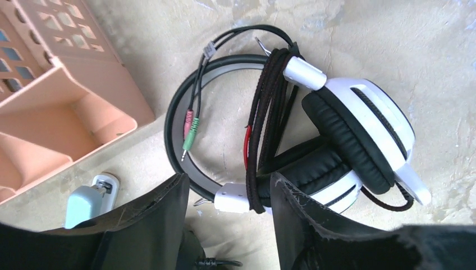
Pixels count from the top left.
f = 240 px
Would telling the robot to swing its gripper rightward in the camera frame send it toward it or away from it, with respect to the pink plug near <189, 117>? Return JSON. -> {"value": "away from it"}
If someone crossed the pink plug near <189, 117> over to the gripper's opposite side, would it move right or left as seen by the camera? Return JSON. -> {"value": "right"}
